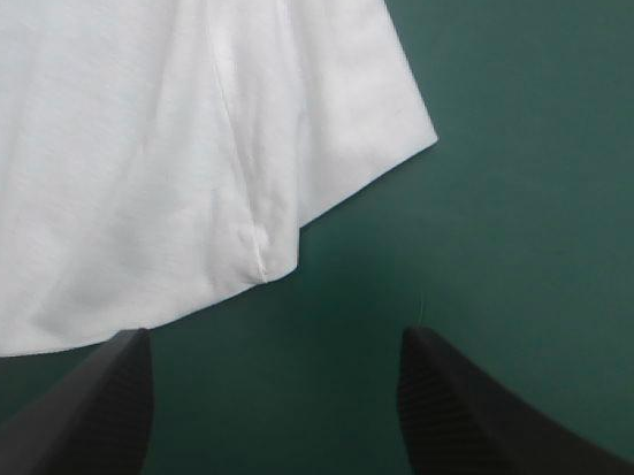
gap fingertips the T-shirt at (71,143) (mm)	167
